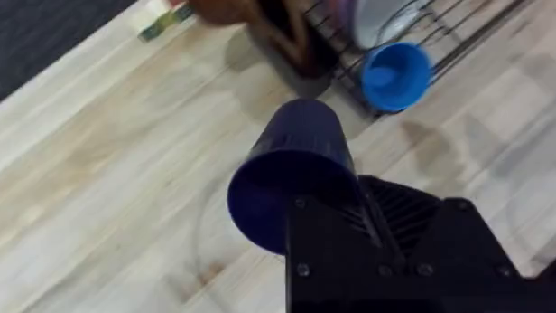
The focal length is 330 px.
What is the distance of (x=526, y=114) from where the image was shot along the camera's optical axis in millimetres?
485

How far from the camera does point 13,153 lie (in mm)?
486

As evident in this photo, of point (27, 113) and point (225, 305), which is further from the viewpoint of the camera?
point (27, 113)

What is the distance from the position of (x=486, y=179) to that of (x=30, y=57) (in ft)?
5.415

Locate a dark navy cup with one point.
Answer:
[295,171]

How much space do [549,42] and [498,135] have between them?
0.167m

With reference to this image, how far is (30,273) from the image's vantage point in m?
0.461

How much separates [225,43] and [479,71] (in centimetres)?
38.7

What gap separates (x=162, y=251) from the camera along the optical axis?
463 mm

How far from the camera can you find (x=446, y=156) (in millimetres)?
477

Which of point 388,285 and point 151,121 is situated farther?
point 151,121

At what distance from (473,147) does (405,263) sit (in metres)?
0.432

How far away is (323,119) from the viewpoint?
19.9 centimetres

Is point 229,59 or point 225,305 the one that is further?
point 229,59

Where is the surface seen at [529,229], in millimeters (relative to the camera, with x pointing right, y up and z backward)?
(356, -103, -462)

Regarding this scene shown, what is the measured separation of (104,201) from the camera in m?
0.474

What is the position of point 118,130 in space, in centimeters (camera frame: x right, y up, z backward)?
(-23.6, 3.8, -48.9)

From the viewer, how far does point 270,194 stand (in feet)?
0.635
